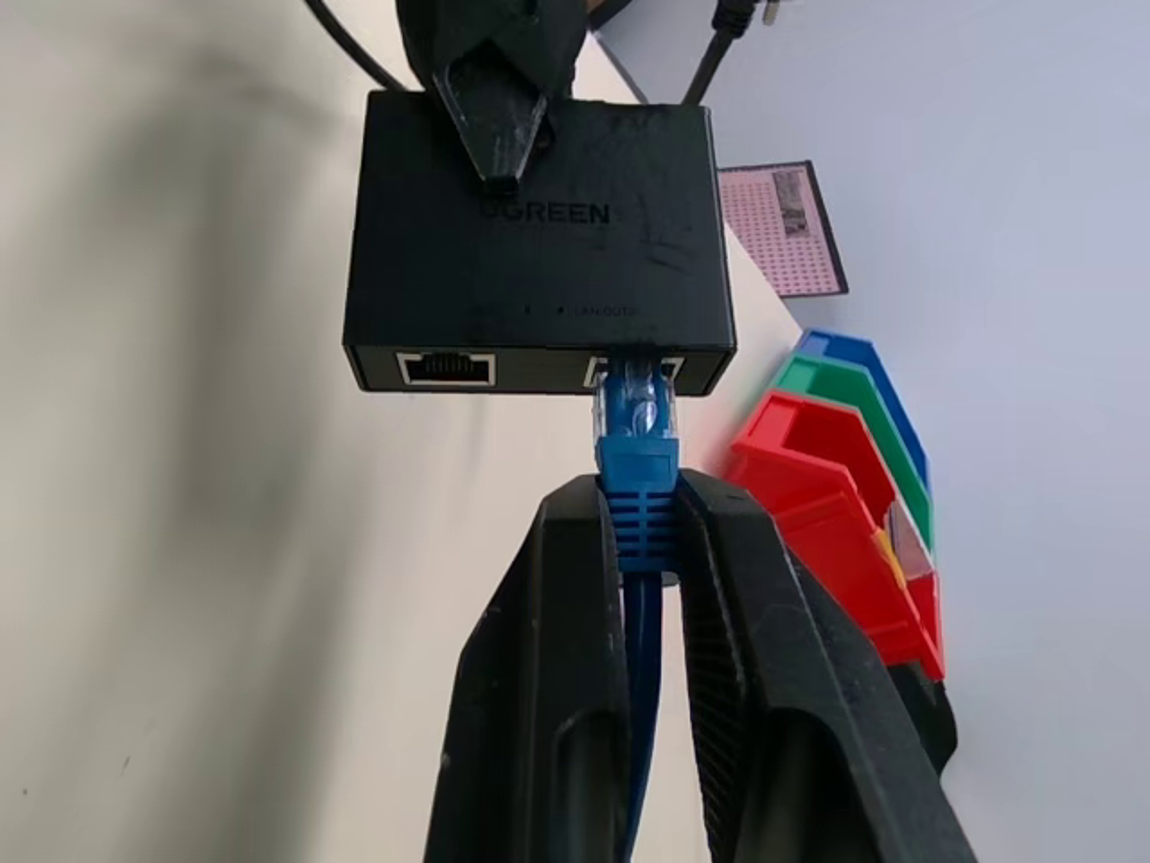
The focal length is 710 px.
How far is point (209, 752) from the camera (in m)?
0.159
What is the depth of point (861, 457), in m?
0.496
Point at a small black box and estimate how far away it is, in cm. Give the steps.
Location: (480, 292)
Endpoints: (355, 240), (725, 257)
Apparent size = sqrt((725 - 355)**2 + (257 - 240)**2) = 370 px
Real size ~ 6.0 cm
Depth = focal length * real size / apparent size = 710 * 6.0 / 370 = 11.5 cm
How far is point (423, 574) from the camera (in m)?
0.229
